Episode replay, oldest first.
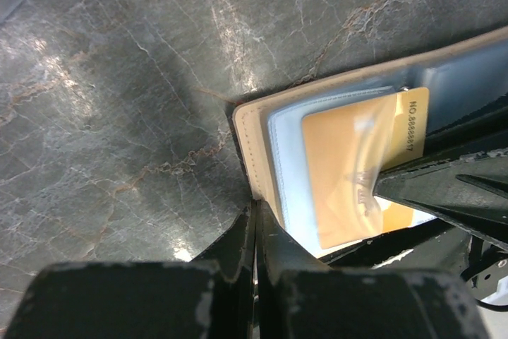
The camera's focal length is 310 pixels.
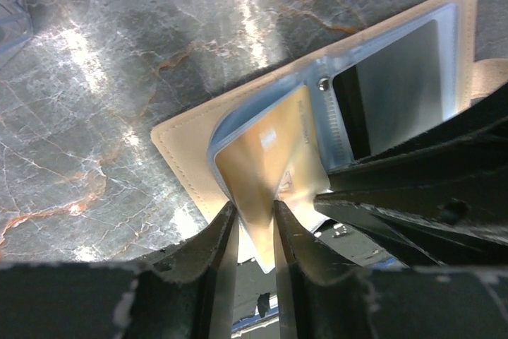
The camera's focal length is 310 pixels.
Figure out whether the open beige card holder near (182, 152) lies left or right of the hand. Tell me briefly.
That's left.
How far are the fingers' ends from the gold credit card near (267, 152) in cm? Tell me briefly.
Close to 3.1 cm.
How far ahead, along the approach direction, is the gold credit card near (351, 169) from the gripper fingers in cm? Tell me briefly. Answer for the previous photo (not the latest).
Roughly 1.2 cm.
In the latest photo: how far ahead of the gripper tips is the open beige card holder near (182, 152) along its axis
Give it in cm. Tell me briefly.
The open beige card holder near (182, 152) is 1.7 cm ahead.
